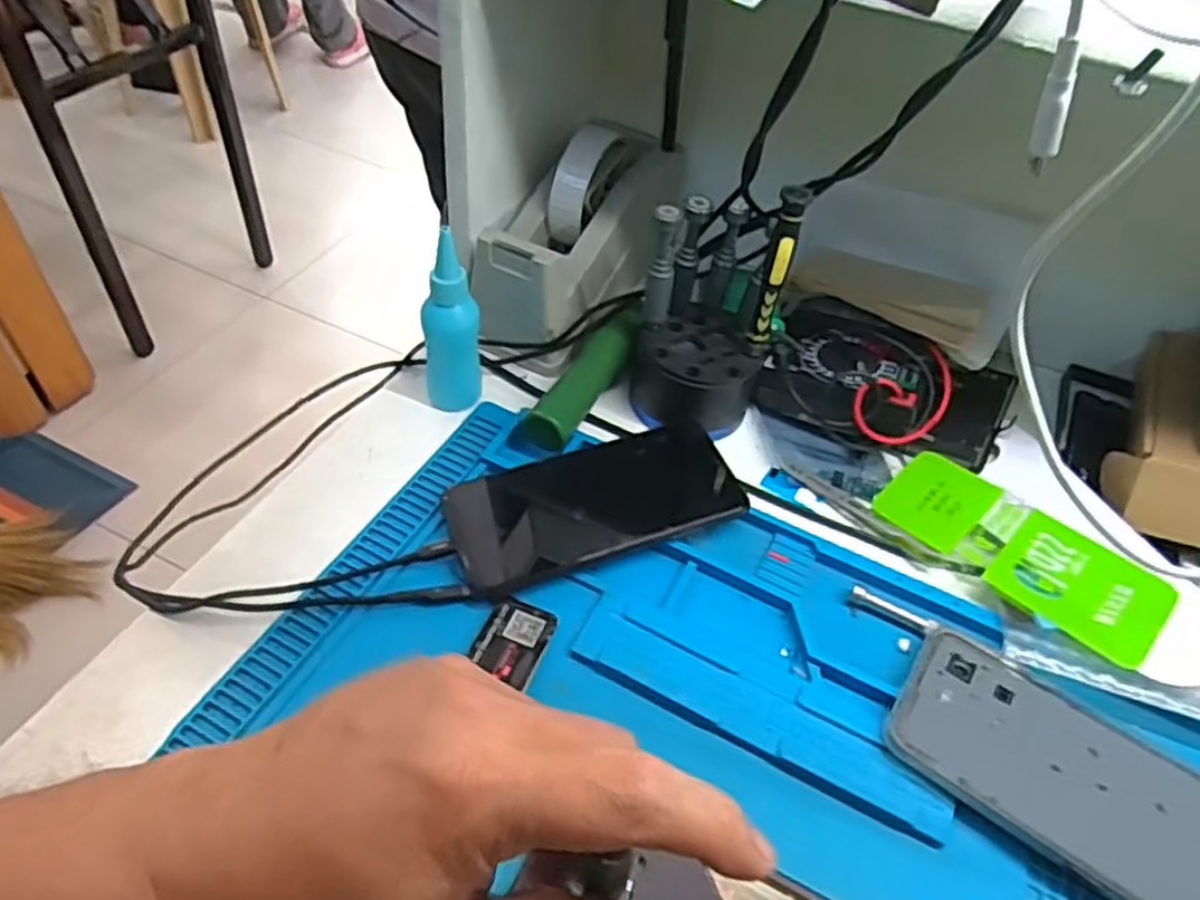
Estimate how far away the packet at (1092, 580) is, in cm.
43.3
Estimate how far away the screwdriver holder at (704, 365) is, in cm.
50.7
